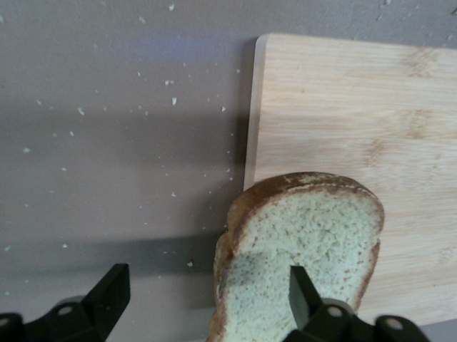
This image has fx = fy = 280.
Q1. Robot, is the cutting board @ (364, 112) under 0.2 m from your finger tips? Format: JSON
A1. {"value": true}

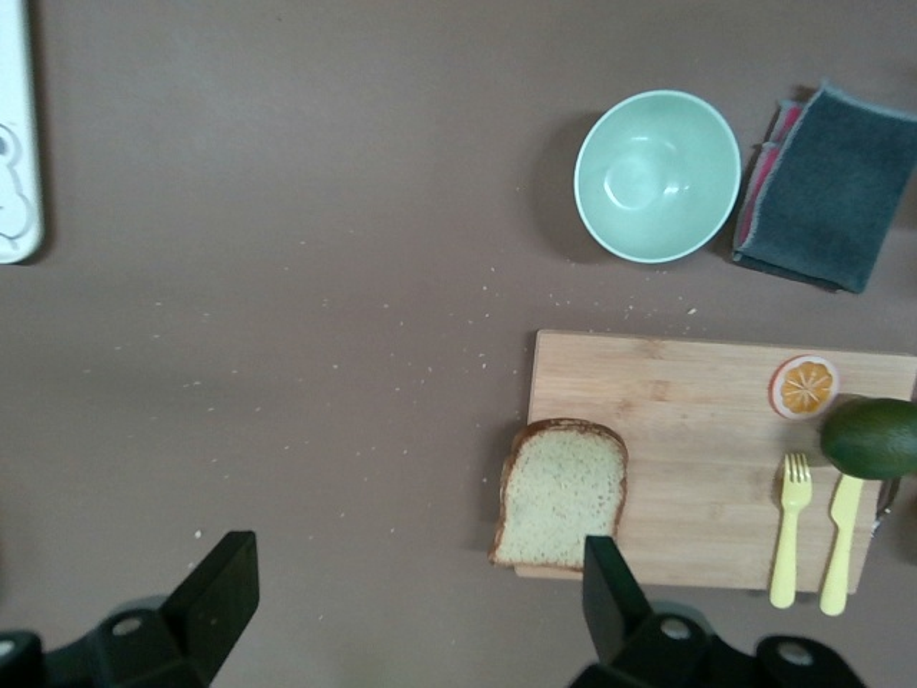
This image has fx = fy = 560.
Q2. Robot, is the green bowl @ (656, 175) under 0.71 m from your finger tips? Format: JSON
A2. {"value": true}

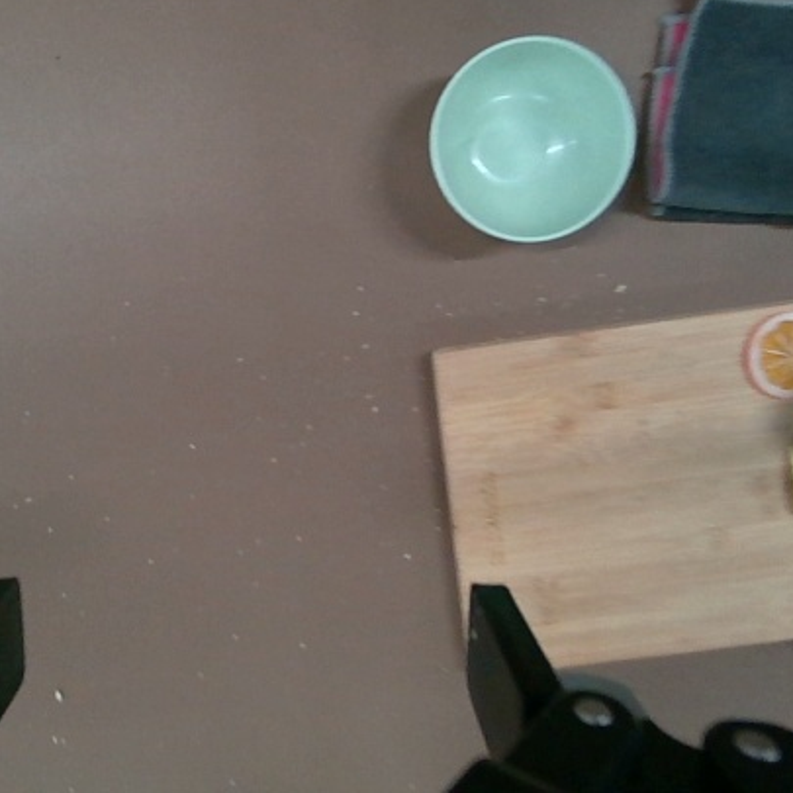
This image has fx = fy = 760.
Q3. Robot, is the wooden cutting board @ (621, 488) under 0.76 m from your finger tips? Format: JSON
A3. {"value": true}

